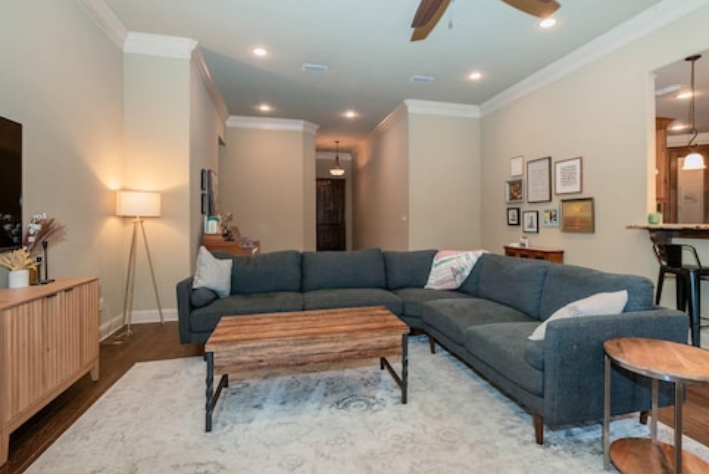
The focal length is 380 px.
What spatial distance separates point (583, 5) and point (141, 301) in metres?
5.46

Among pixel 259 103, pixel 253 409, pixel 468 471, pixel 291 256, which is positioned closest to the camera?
pixel 468 471

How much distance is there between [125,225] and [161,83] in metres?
1.65

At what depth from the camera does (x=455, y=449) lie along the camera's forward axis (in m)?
1.95

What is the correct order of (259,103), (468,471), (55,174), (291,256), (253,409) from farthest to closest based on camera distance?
(259,103), (291,256), (55,174), (253,409), (468,471)

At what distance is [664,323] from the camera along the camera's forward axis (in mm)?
1881

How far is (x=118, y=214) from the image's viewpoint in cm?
411

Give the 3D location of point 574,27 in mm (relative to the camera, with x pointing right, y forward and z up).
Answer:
(2260, 3557, 2152)

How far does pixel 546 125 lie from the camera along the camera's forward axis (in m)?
4.75

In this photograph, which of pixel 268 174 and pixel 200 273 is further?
pixel 268 174

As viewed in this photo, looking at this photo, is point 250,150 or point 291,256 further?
point 250,150

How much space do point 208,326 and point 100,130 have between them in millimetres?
2286

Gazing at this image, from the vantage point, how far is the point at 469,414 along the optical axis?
2287 mm

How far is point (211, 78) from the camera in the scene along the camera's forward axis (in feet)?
17.6

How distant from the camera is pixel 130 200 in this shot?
13.4 feet

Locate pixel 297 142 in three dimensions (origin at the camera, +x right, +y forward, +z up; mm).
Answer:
(-1093, 7693, 1937)

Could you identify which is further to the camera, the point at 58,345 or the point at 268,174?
the point at 268,174

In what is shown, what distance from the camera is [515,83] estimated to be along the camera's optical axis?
204 inches

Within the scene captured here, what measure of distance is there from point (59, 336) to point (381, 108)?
5467 mm

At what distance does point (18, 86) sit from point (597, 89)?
16.8ft

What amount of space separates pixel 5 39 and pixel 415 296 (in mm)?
3522

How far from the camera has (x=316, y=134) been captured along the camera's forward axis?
338 inches

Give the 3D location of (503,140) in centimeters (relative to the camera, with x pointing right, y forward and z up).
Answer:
(238, 571, 153)
